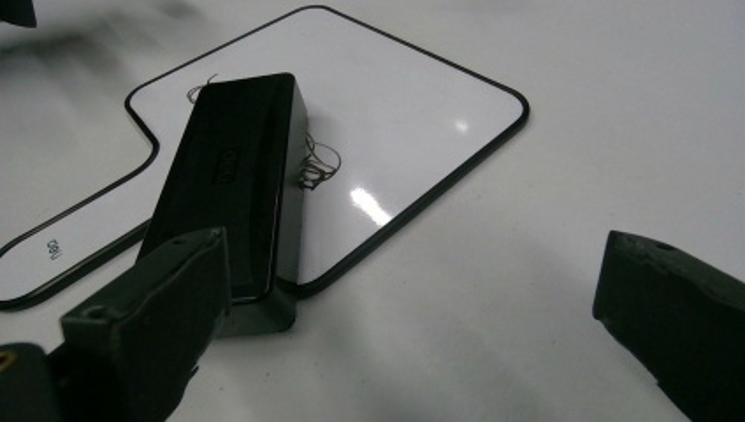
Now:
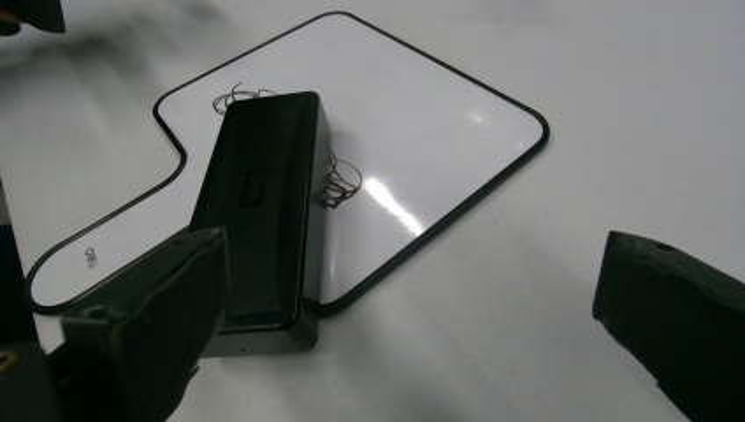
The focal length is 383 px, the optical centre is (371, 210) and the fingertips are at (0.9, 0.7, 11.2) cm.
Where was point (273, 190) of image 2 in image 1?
[246, 167]
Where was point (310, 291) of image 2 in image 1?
[286, 271]
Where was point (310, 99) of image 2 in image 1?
[285, 80]
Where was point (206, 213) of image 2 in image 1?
[174, 194]
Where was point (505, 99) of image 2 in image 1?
[482, 80]
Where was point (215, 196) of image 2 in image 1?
[184, 176]
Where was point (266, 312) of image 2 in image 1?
[238, 285]
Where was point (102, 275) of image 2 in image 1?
[65, 266]
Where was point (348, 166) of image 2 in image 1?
[327, 148]
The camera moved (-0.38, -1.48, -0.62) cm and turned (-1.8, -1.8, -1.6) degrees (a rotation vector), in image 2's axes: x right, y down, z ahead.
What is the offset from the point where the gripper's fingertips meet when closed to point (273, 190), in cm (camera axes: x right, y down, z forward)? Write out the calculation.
In image 1: (246, 167)
Lens distortion: small
Corrected for the turn = (246, 167) rotated by (1.8, 1.8, 1.6) degrees = (260, 152)
Disparity in y = 152 - 190 = -38 px
Pixels from centre = 152 - 210 = -58 px
Depth = (focal length * move down - pixels from centre * move ahead) / disparity = (383 * (-1.48) - (-58) * (-0.62)) / (-38) = (-566.84 - 35.96) / (-38) = -602.8 / (-38) = 15.9 cm
Right of the camera = (x - centre x) * depth / focal length = (273 - 371) * 15.9 / 383 = -4.1 cm
Down from the camera = (y - centre y) * depth / focal length = (190 - 210) * 15.9 / 383 = -0.8 cm
Offset = (right, down, depth) - fingertips = (-4.1, -0.8, 15.9) - (0.9, 0.7, 11.2) = (-5.0, -1.5, 4.7) cm
Between the fingers? no
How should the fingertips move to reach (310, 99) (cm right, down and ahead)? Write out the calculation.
In image 1: (285, 80)
Lens distortion: small
Corrected for the turn = (285, 80) rotated by (1.8, 1.8, 1.6) degrees = (300, 65)
Disparity in y = 65 - 99 = -34 px
Pixels from centre = 65 - 210 = -145 px
Depth = (focal length * move down - pixels from centre * move ahead) / disparity = (383 * (-1.48) - (-145) * (-0.62)) / (-34) = (-566.84 - 89.9) / (-34) = -656.74 / (-34) = 19.3 cm
Right of the camera = (x - centre x) * depth / focal length = (310 - 371) * 19.3 / 383 = -3.1 cm
Down from the camera = (y - centre y) * depth / focal length = (99 - 210) * 19.3 / 383 = -5.6 cm
Offset = (right, down, depth) - fingertips = (-3.1, -5.6, 19.3) - (0.9, 0.7, 11.2) = (-4.0, -6.3, 8.1) cm
Between the fingers? no
